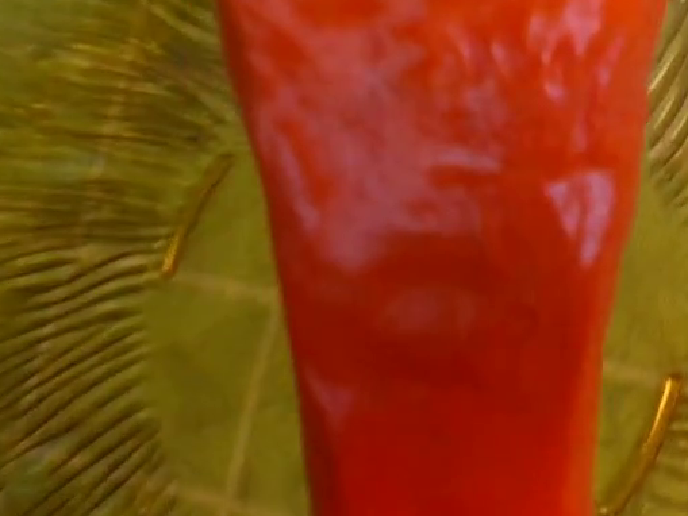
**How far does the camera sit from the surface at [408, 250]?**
8 centimeters

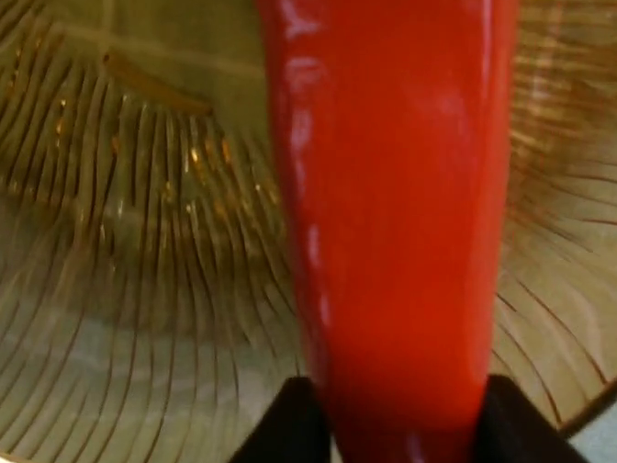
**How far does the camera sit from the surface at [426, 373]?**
10 centimeters

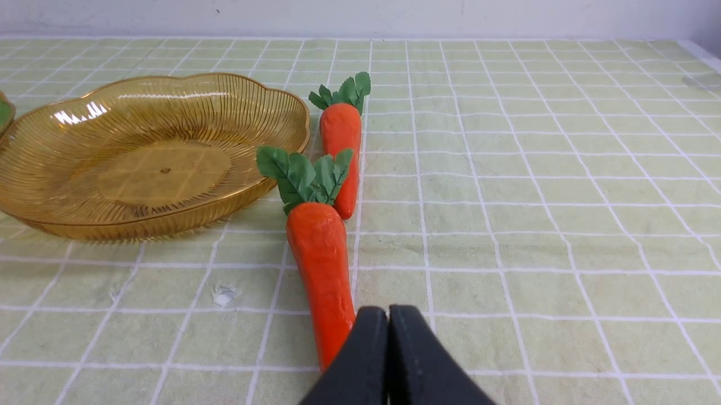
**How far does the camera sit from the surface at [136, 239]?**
36 centimeters

